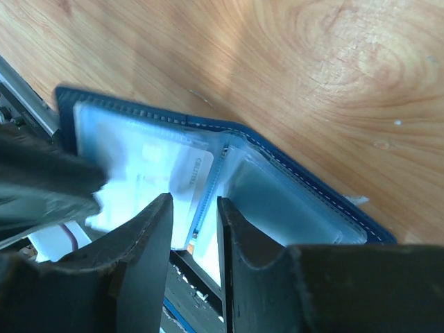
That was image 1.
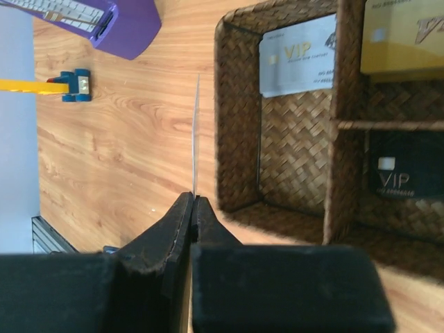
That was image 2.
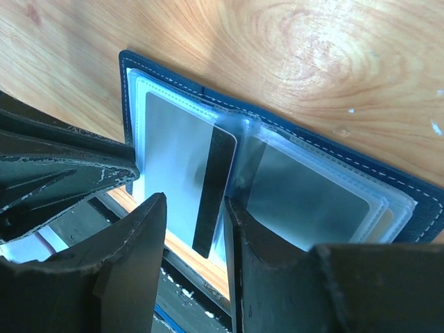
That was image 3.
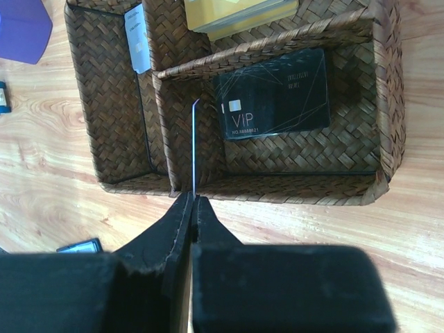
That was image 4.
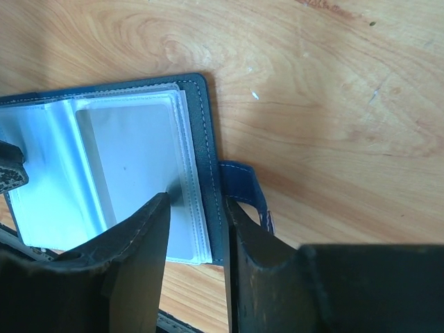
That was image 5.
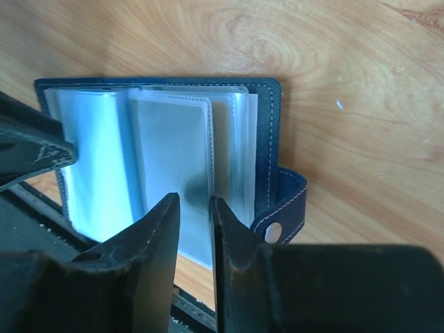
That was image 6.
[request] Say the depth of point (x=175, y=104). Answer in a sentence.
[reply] Point (x=175, y=104) appears at a camera distance of 146mm.
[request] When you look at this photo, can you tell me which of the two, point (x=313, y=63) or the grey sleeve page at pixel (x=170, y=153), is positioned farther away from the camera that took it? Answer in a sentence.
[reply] Of the pair point (x=313, y=63) and the grey sleeve page at pixel (x=170, y=153), the one farther out is the grey sleeve page at pixel (x=170, y=153).
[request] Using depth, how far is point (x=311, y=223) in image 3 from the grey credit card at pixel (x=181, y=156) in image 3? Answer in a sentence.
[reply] The real-world distance between point (x=311, y=223) in image 3 and the grey credit card at pixel (x=181, y=156) in image 3 is approximately 70mm.
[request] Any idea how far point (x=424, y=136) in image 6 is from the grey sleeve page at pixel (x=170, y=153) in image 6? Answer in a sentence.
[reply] The estimated distance from the grey sleeve page at pixel (x=170, y=153) in image 6 to point (x=424, y=136) in image 6 is 114mm.
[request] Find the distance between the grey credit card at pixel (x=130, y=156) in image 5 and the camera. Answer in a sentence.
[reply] Along the camera's viewing axis, the grey credit card at pixel (x=130, y=156) in image 5 is 153mm out.
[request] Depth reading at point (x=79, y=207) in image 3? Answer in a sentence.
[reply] The camera sees point (x=79, y=207) in image 3 at a depth of 291mm.
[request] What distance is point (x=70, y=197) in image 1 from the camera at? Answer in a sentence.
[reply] Point (x=70, y=197) in image 1 lies at roughly 125mm from the camera.
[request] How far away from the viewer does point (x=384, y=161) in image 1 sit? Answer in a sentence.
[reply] From the lens, point (x=384, y=161) in image 1 is about 101mm away.
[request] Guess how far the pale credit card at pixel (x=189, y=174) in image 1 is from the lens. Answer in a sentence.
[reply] Seen from the camera, the pale credit card at pixel (x=189, y=174) in image 1 lies at a depth of 140mm.
